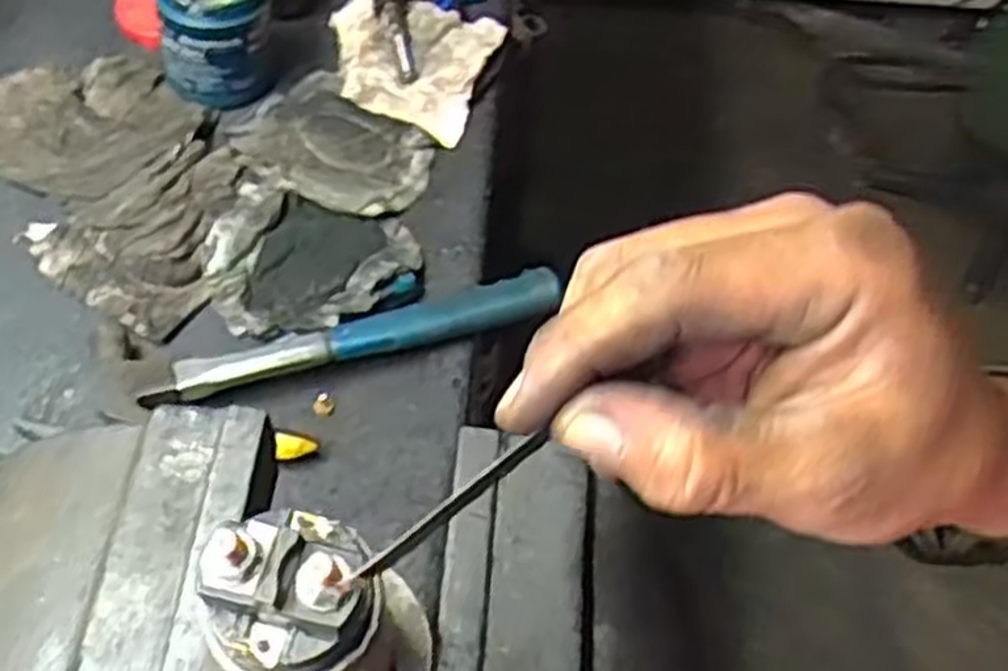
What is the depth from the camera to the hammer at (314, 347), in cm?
72.3
